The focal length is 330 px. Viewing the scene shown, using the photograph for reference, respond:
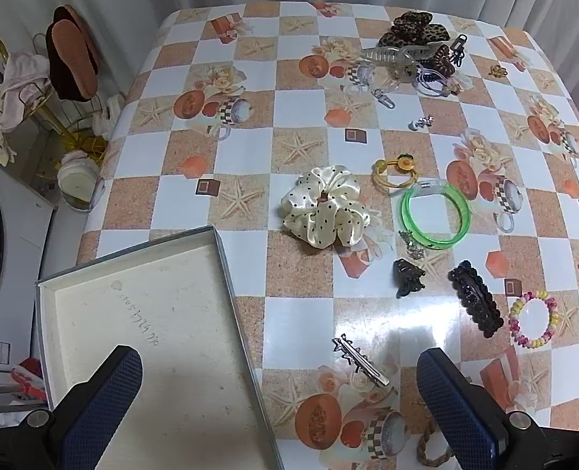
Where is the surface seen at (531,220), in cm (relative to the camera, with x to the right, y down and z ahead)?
(29.4, -2.2, 32.1)

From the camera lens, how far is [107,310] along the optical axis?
291 mm

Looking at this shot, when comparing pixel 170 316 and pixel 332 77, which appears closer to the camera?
pixel 170 316

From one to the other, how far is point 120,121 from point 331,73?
0.30 m

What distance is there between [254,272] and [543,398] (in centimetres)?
34.8

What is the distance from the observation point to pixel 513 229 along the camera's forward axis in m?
0.32

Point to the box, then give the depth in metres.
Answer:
(162, 370), 0.269 metres

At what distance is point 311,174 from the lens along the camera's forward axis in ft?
1.07

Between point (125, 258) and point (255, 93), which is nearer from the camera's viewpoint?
point (125, 258)

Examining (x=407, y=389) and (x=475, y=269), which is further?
(x=475, y=269)

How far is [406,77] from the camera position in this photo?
40.3 centimetres

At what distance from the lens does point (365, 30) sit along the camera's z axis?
0.45 metres

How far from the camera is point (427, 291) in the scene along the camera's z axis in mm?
297

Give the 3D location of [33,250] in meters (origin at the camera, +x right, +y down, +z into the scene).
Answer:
(-0.836, 0.039, 0.835)

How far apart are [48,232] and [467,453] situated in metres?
1.27

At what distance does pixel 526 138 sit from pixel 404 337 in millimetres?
340

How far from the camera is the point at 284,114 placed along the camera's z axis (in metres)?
0.38

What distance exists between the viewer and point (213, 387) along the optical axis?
26.5 cm
